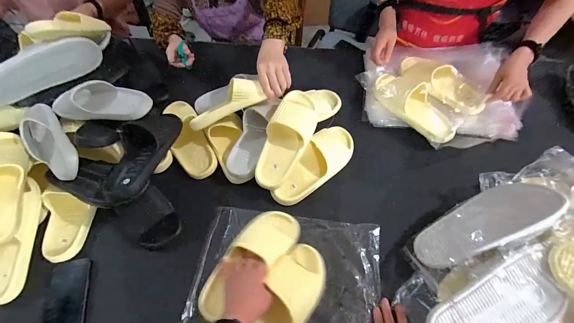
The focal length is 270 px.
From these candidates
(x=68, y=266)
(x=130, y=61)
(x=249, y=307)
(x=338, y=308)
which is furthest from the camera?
(x=130, y=61)

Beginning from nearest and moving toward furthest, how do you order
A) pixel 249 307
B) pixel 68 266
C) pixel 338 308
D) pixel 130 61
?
pixel 249 307, pixel 338 308, pixel 68 266, pixel 130 61

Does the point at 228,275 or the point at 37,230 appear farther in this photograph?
the point at 37,230

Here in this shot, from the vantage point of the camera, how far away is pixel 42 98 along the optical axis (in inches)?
30.46

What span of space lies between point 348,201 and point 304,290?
0.877ft

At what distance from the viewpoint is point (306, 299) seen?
50.0 centimetres

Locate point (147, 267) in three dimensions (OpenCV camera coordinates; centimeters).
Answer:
(-30.4, 23.0, 59.4)

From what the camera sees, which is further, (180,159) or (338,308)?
(180,159)

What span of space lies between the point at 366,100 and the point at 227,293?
603 mm

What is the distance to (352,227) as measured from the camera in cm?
61.7

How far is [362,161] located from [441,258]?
29.9cm

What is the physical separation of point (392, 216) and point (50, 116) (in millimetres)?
841

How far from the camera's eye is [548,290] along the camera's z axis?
17.47 inches

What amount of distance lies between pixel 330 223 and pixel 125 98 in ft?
1.845

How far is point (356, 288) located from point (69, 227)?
65.2cm

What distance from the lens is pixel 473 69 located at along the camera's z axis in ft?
2.718

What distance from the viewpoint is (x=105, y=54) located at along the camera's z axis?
832 millimetres

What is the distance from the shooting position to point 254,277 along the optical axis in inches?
20.78

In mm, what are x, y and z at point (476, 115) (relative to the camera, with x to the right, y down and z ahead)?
(510, -124, 735)

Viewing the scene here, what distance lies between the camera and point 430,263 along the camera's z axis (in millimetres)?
528

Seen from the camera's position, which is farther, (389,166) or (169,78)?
(169,78)

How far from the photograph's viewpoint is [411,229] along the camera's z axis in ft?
1.988

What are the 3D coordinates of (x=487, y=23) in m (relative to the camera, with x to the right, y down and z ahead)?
(0.589, -0.404, 0.802)
